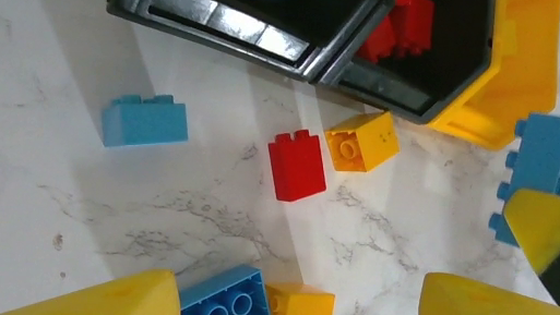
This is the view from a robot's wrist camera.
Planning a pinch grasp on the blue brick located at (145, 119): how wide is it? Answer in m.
0.021 meters

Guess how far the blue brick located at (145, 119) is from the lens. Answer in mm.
196 millimeters

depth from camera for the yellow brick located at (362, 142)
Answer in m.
0.289 meters

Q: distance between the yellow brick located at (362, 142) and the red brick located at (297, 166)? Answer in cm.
4.9 centimeters

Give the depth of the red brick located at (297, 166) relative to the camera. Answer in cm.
27.4 centimeters

